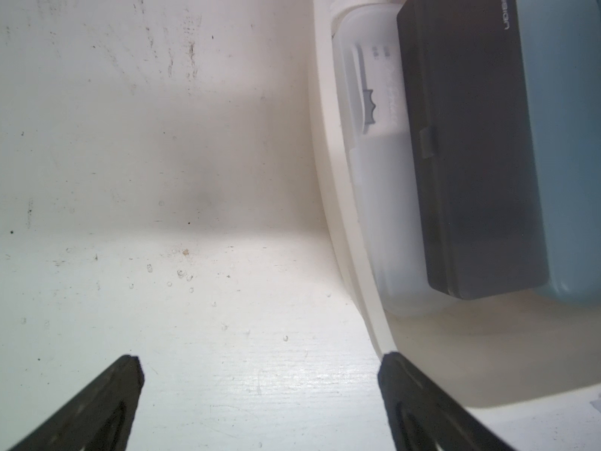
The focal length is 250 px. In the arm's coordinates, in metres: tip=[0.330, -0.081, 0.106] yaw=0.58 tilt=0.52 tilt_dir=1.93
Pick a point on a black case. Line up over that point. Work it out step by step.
Black case: pixel (460, 44)
Where the gripper would land: (247, 299)
Error right in the picture: about 0.136 m
Error up in the picture: about 0.162 m
Picture right, in the arm's axes = (cos(yaw), sin(yaw)) = (cos(0.58), sin(0.58)) = (0.836, 0.548)
Picture up, in the arm's axes = (-sin(yaw), cos(yaw)) = (-0.548, 0.836)
Move = error right * picture right + error up * picture up = 0.136 * (0.836, 0.548) + 0.162 * (-0.548, 0.836) = (0.025, 0.210) m
Goal = tip + move = (0.330, -0.081) + (0.025, 0.210) = (0.355, 0.129) m
Distance to move = sqrt(0.025^2 + 0.210^2) = 0.211 m
Lined up already (within 0.02 m)? 0.211 >= 0.02, so no
